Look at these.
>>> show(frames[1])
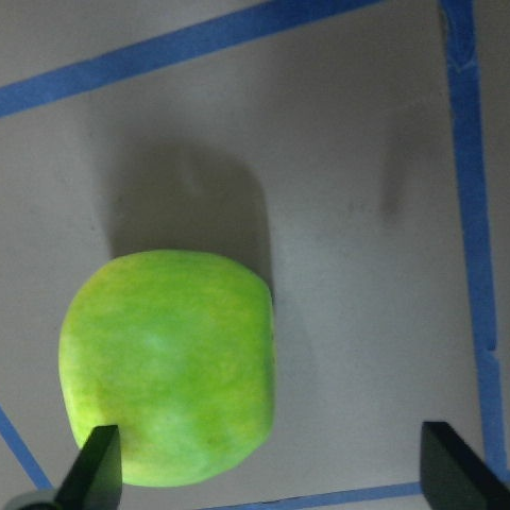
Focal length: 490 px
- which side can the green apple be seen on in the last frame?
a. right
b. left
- b
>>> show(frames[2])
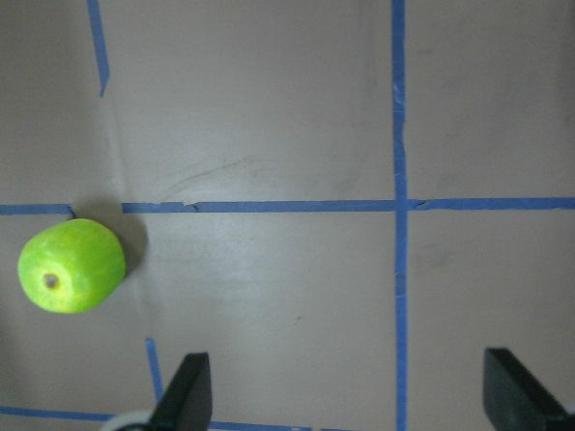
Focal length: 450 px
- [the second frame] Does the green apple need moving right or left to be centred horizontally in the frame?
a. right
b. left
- a
